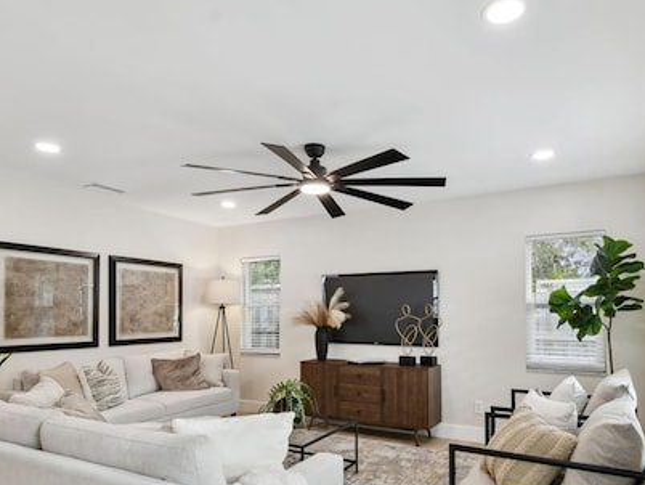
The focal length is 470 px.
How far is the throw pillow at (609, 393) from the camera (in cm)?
277.5
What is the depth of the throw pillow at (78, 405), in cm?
331.8
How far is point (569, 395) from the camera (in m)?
3.21
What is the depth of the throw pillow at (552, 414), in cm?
270.5
